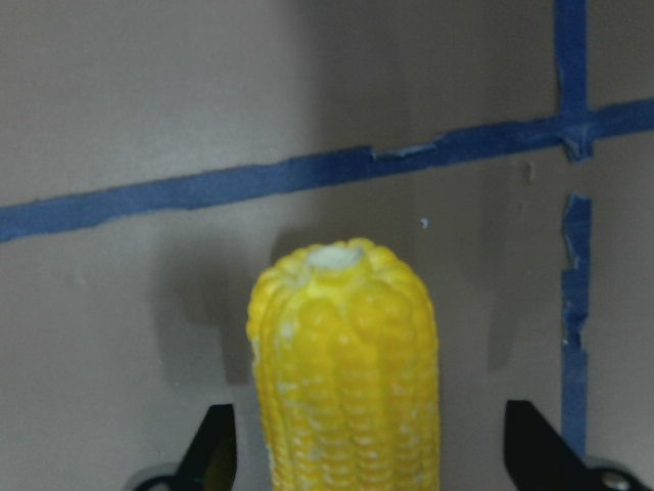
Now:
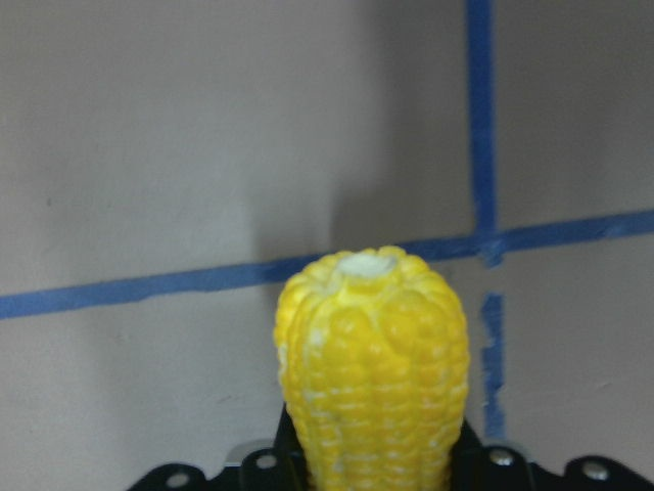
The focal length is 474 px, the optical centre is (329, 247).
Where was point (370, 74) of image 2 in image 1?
out of view
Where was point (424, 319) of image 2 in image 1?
moved
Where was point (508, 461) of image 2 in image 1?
on the gripper
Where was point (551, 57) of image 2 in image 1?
out of view
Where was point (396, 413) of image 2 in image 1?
moved
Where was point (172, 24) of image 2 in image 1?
out of view
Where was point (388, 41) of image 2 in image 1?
out of view
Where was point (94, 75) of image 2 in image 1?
out of view
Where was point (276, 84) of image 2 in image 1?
out of view
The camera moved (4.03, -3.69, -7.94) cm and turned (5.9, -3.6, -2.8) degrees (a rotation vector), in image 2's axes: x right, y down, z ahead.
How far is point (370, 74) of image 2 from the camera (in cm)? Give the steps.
Match in image 1: out of view, so can't triangulate
Depth ≈ 19.7 cm
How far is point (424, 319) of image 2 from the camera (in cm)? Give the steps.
Match in image 1: it moved, so can't triangulate
Depth ≈ 13.5 cm
